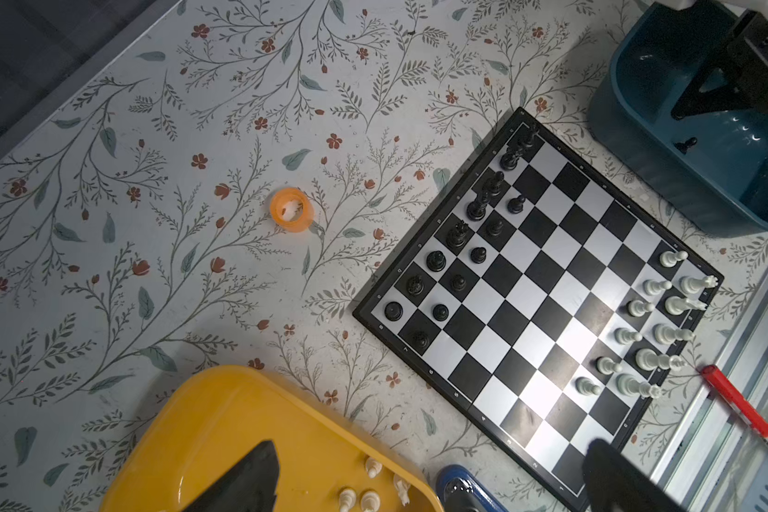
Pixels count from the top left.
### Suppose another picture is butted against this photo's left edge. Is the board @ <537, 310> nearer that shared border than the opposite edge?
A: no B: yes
A

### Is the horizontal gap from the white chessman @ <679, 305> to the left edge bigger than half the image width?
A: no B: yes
B

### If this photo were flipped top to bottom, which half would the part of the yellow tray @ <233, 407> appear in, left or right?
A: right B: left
B

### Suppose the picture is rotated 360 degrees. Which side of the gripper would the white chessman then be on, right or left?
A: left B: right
B

